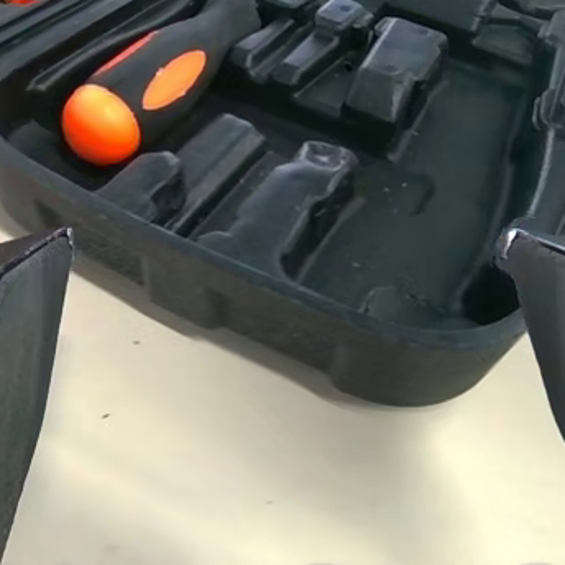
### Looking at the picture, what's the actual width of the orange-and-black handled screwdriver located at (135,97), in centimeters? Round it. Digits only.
2

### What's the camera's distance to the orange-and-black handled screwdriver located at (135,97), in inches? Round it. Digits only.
7

